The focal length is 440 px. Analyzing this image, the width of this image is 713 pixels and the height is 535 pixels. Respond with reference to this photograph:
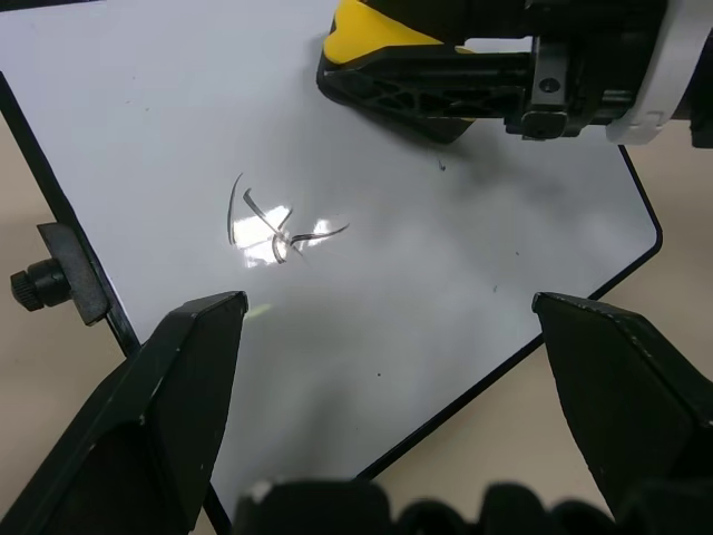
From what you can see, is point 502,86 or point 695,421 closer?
point 695,421

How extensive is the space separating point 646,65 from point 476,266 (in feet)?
0.297

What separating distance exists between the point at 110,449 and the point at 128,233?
0.308 feet

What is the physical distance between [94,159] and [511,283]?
0.540 ft

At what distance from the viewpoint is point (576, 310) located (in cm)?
8.9

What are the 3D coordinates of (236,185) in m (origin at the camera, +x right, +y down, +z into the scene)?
(-0.041, -0.029, 0.152)

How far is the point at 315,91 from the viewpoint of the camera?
0.558ft

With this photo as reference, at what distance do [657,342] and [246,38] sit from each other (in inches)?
6.35

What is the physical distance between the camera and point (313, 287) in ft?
0.516

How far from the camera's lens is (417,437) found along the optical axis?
161mm

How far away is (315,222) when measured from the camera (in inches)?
6.37

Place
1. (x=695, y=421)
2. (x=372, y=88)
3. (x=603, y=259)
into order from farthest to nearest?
(x=603, y=259)
(x=372, y=88)
(x=695, y=421)

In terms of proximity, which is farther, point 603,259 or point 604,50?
point 603,259

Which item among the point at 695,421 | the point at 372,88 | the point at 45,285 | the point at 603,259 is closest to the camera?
the point at 695,421

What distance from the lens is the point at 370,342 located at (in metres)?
0.162

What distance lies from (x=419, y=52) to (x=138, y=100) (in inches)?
3.65

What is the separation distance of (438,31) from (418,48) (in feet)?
0.112

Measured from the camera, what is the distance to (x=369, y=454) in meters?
0.154

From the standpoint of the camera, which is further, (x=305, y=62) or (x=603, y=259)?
(x=603, y=259)

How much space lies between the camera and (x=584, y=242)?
0.700 ft

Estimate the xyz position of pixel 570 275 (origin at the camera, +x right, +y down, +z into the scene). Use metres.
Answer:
(0.101, 0.003, 0.206)

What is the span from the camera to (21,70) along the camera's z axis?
131 mm

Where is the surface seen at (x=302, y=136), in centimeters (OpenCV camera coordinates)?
(-2.0, -5.0, 16.5)
